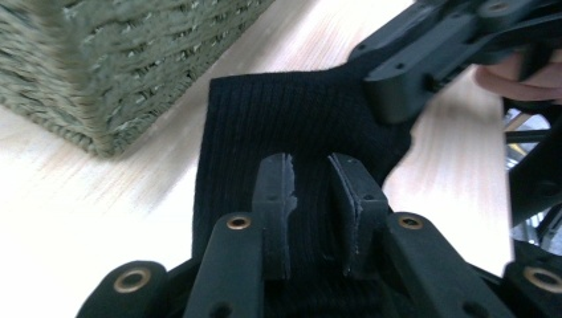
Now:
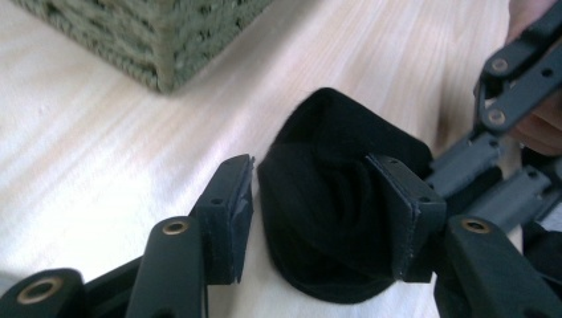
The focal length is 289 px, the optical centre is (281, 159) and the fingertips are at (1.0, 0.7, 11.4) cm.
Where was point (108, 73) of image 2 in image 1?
[46, 141]
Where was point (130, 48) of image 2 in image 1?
[61, 119]
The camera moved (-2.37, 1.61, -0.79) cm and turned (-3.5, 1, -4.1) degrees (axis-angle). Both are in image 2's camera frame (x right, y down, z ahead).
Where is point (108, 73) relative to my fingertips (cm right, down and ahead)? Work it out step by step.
In image 1: (46, 141)
Lens distortion: small
With the camera's turn undone = (46, 141) rotated by (3.5, -1, 4.1) degrees = (38, 105)
Disparity in x = 38 − 108 = -70 px
Pixels from centre = 38 − 281 = -243 px
Depth = (focal length × move right − pixels from centre × move ahead) / disparity = (289 × (-2.37) − (-243) × (-0.79)) / (-70) = (-684.93 − 191.97) / (-70) = -876.9 / (-70) = 12.5 cm
Right of the camera = (x − centre x) × depth / focal length = (108 − 281) × 12.5 / 289 = -7.5 cm
Down from the camera = (y − centre y) × depth / focal length = (73 − 159) × 12.5 / 289 = -3.7 cm
From the fingertips = (right, down, depth) − fingertips = (-7.5, -3.7, 12.5) − (1.0, 0.7, 11.4) = (-8.5, -4.4, 1.1) cm
Is that point where the fingertips would close? no
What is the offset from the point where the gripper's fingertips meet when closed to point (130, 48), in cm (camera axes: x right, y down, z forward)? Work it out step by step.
In image 1: (61, 119)
Lens distortion: small
With the camera's turn undone = (61, 119) rotated by (3.5, -1, 4.1) degrees = (54, 84)
Disparity in x = 54 − 130 = -76 px
Pixels from centre = 54 − 281 = -227 px
Depth = (focal length × move right − pixels from centre × move ahead) / disparity = (289 × (-2.37) − (-227) × (-0.79)) / (-76) = (-684.93 − 179.33) / (-76) = -864.26 / (-76) = 11.4 cm
Right of the camera = (x − centre x) × depth / focal length = (130 − 281) × 11.4 / 289 = -6.0 cm
Down from the camera = (y − centre y) × depth / focal length = (48 − 159) × 11.4 / 289 = -4.4 cm
From the fingertips = (right, down, depth) − fingertips = (-6.0, -4.4, 11.4) − (1.0, 0.7, 11.4) = (-7.0, -5.1, 0.0) cm
Is that point where the fingertips would close? no
